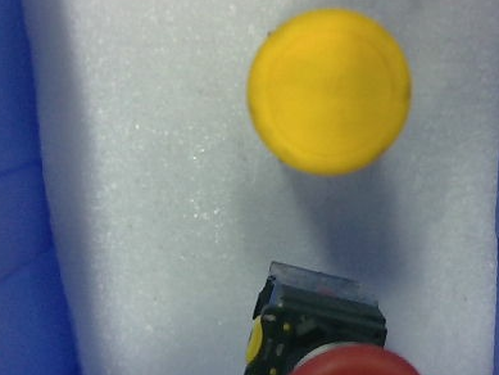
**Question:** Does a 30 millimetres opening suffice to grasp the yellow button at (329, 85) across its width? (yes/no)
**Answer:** no

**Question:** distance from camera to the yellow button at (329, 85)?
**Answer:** It's 6.2 inches away.

